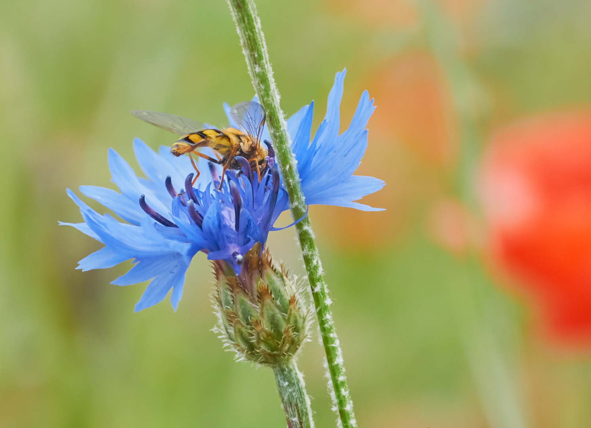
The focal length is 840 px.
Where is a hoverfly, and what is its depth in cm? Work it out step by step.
Pixel: (217, 138)
Edges: (131, 113), (267, 151)
Size in the image = sqrt((267 - 131)**2 + (151 - 113)**2) = 141 px
Physical size ~ 1.9 cm
Distance = focal length * physical size / size in the image = 840 * 1.9 / 141 = 11.3 cm
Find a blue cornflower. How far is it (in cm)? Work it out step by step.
Pixel: (214, 207)
Edges: (80, 262), (366, 144)
Size in the image = sqrt((366 - 80)**2 + (262 - 144)**2) = 309 px
Physical size ~ 3.9 cm
Distance = focal length * physical size / size in the image = 840 * 3.9 / 309 = 10.6 cm
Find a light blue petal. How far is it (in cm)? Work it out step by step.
Pixel: (349, 193)
Edges: (306, 201), (385, 183)
Size in the image = sqrt((385 - 306)**2 + (201 - 183)**2) = 81 px
Physical size ~ 1.0 cm
Distance = focal length * physical size / size in the image = 840 * 1.0 / 81 = 10.4 cm
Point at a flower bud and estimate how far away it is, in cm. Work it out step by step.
Pixel: (259, 309)
Edges: (244, 256), (281, 363)
Size in the image = sqrt((281 - 244)**2 + (363 - 256)**2) = 113 px
Physical size ~ 1.4 cm
Distance = focal length * physical size / size in the image = 840 * 1.4 / 113 = 10.4 cm
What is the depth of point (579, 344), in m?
0.161
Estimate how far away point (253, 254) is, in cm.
10.8
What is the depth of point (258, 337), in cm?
10.4
